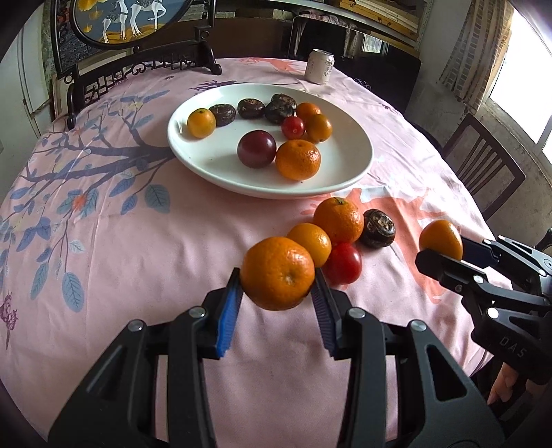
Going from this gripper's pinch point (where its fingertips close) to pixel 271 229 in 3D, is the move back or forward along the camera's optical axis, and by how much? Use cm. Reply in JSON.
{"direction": "forward", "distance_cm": 5.4}

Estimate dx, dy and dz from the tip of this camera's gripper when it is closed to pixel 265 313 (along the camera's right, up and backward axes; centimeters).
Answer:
(-0.7, -3.4, -1.2)

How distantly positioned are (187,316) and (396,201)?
241 millimetres

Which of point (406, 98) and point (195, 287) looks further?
point (406, 98)

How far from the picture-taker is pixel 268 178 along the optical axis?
0.691 feet

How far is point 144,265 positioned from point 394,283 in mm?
222

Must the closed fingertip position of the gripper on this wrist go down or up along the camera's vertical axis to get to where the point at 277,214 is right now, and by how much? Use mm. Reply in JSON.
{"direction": "up", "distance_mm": 39}

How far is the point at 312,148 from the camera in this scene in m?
0.198

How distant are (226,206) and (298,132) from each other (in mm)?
131

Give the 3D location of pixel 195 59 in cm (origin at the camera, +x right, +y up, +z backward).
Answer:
(-21.0, 41.8, -40.8)

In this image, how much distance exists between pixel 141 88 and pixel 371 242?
1.701 feet

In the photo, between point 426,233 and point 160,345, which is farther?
point 426,233

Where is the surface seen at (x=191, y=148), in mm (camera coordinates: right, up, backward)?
(-94, 79, -214)

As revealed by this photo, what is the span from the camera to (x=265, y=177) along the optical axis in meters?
0.211

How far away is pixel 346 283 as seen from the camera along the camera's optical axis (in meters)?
0.153

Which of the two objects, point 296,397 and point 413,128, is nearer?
point 296,397

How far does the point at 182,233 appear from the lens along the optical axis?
16.9 cm

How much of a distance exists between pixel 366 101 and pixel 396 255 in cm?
39.2

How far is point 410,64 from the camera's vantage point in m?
0.940

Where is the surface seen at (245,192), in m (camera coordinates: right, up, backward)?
(-0.025, 0.021, -0.167)

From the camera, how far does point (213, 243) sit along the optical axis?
16.9 centimetres

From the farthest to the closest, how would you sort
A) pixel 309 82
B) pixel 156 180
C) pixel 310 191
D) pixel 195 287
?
pixel 309 82, pixel 156 180, pixel 310 191, pixel 195 287

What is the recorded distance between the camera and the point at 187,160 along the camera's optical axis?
0.170 meters

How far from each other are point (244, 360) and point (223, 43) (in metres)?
1.265

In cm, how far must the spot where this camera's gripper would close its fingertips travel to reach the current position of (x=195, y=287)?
6.5

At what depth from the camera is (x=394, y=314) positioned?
152 millimetres

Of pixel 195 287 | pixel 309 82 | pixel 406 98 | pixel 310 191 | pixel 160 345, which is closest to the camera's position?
pixel 160 345
